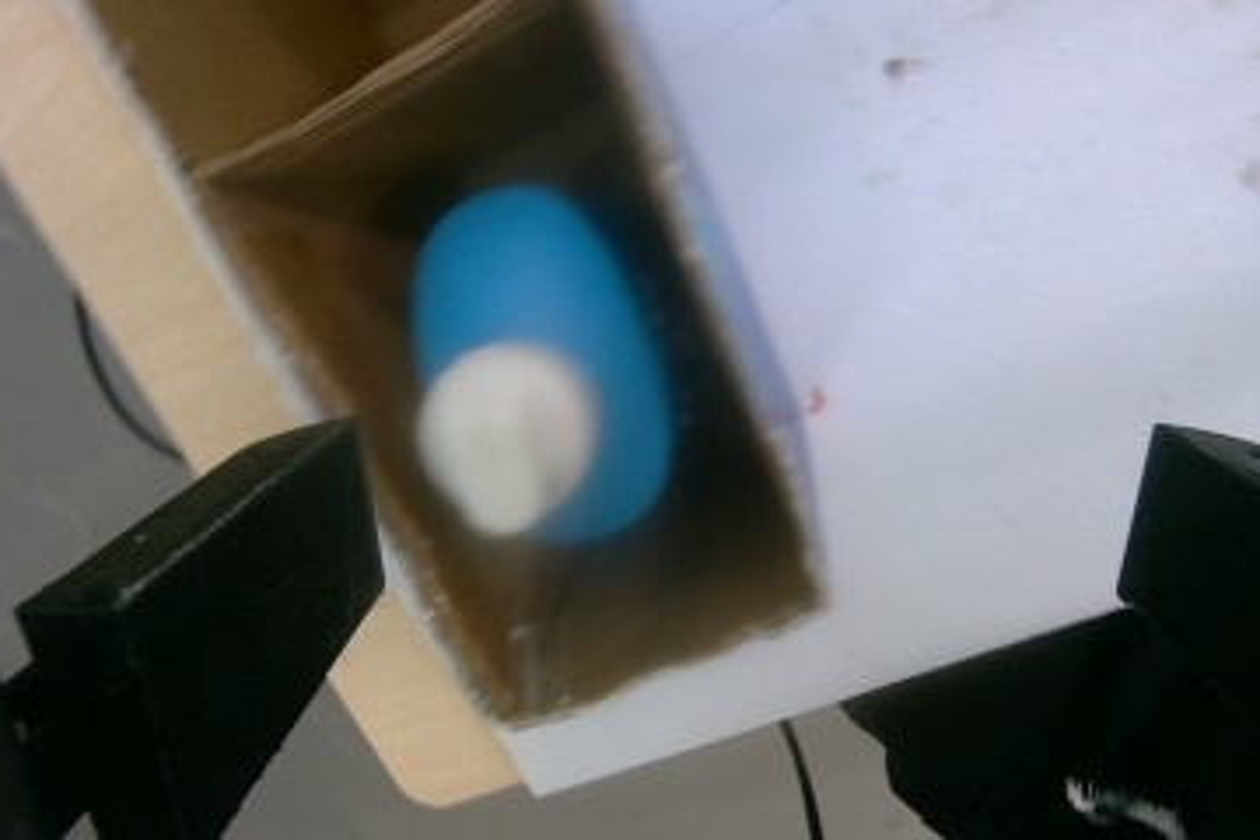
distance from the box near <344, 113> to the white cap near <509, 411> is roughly 8.4 cm
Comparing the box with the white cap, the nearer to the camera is the white cap.
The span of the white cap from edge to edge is 3.4 cm.
